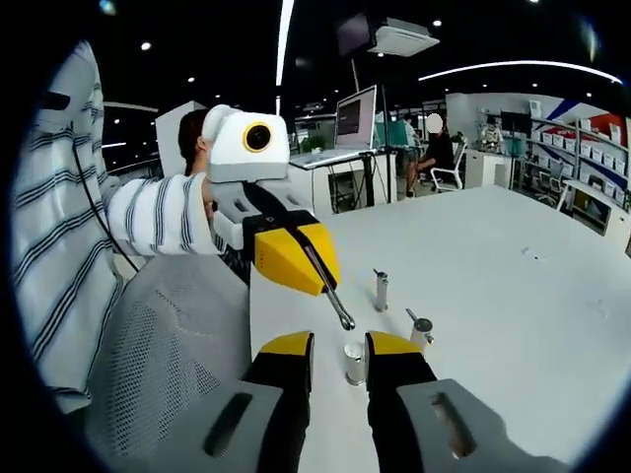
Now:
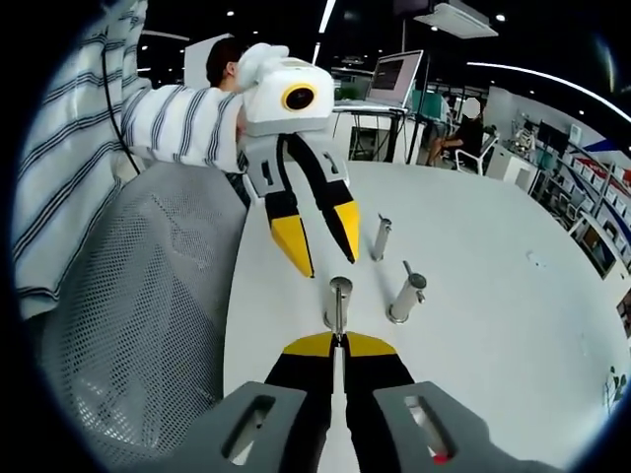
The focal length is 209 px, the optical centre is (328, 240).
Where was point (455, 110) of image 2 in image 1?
[420, 129]
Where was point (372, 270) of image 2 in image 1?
[379, 319]
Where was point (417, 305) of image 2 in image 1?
[428, 346]
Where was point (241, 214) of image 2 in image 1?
[244, 293]
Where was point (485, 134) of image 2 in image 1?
[454, 144]
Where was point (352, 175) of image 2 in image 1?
[339, 230]
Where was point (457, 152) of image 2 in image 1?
[433, 171]
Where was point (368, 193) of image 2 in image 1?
[358, 245]
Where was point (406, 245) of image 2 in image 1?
[406, 287]
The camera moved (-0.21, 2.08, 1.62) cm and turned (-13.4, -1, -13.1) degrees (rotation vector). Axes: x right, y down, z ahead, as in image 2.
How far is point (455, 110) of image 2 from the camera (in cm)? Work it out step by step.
Same point in image 1: (420, 129)
Lens distortion: too large to triangulate
Depth by eye ≈ 353.0 cm
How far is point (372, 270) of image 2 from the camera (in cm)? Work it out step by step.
Same point in image 1: (379, 319)
Lens distortion: small
Without the rotation = (379, 319) rotated by (13.4, 1, 13.1) degrees = (367, 276)
Shift in y = 276 − 270 = 6 px, too small to triangulate
Depth by eye ≈ 26.8 cm
